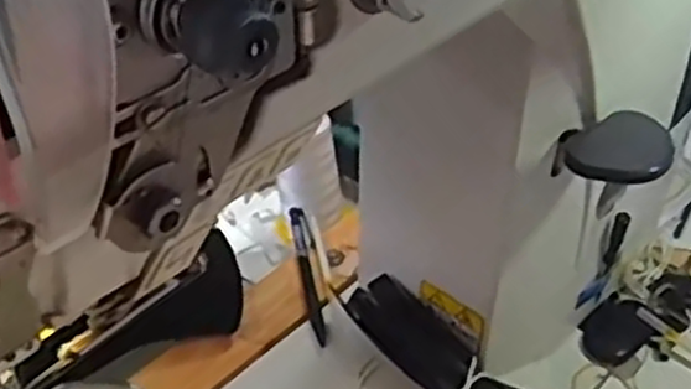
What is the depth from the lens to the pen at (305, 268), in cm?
63.7
